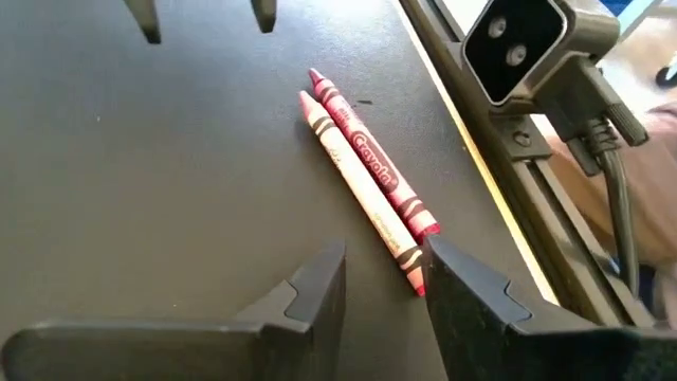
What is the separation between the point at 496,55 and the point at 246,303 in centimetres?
14.5

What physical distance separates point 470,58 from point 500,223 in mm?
83

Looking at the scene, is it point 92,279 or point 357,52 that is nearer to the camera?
point 92,279

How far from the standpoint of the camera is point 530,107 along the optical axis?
0.149 m

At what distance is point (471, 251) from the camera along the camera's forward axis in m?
0.130

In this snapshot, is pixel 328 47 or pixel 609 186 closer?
pixel 609 186

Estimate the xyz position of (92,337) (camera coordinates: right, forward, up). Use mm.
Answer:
(-26, 35, -15)

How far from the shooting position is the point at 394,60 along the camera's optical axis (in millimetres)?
178

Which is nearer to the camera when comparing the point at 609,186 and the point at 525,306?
the point at 525,306

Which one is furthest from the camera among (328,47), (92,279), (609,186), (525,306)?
(328,47)

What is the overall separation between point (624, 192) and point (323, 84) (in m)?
0.120

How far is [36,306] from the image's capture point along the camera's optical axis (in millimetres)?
95

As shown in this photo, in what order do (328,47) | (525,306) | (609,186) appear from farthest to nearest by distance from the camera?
1. (328,47)
2. (609,186)
3. (525,306)

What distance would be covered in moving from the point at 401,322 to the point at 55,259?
0.355 ft

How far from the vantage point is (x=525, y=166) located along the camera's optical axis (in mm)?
151

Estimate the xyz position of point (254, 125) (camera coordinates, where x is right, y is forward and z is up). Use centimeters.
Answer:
(-3.6, 14.0, 2.8)

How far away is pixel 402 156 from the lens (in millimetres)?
147

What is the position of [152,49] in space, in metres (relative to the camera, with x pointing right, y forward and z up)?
(-0.084, 0.151, 0.064)

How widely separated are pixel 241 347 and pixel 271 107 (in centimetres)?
12.6

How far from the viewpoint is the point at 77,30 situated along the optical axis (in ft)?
0.490

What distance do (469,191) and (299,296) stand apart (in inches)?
3.97

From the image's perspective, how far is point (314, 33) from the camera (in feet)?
0.582

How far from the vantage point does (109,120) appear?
0.130 metres
